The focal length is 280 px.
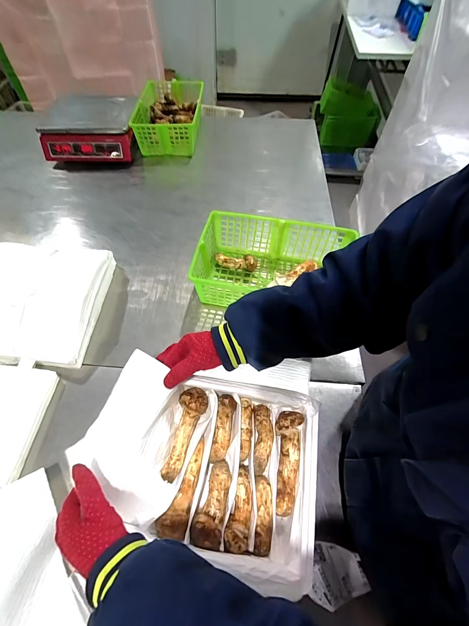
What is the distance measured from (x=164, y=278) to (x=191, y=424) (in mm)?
401

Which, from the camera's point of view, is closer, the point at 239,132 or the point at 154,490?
the point at 154,490

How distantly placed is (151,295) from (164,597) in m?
0.550

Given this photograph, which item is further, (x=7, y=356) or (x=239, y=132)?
(x=239, y=132)

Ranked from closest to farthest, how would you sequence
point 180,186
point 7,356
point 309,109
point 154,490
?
point 154,490
point 7,356
point 180,186
point 309,109

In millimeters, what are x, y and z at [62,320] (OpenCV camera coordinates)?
(-370, 17, 565)

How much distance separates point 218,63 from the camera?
6.589 feet

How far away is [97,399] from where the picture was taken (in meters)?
0.527

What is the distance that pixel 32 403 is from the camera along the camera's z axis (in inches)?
19.76

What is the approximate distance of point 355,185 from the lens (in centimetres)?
196.8

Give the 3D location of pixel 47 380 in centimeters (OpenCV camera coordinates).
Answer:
(-37.7, 13.6, 52.3)

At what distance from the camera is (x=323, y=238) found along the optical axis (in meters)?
0.672

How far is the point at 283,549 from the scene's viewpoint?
0.345m

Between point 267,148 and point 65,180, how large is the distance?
672 millimetres

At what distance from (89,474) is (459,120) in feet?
4.978

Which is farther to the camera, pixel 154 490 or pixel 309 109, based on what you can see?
pixel 309 109

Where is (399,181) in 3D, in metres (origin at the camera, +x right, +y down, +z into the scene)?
(0.754, -0.601, 1.370)

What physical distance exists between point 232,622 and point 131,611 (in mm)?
78

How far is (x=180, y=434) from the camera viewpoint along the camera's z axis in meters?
0.391

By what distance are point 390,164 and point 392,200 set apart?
34.4cm

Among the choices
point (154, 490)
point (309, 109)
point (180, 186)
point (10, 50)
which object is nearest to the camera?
point (154, 490)

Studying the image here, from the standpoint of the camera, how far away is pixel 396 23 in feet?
4.765

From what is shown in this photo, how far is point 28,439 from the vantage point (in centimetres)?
47.0
